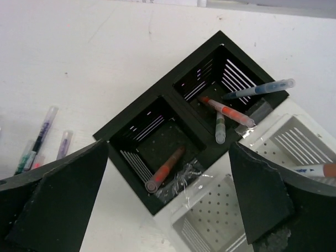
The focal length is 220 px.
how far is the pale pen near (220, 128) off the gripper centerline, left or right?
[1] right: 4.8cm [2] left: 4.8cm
[1]
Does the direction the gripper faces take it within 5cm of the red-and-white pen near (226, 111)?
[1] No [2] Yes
[1]
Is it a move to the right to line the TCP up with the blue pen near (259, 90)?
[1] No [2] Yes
[2]
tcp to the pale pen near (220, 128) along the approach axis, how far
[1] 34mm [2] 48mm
[2]
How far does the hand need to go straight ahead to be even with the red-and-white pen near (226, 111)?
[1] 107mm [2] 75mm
[2]
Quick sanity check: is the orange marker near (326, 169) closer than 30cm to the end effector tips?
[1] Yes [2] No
[1]
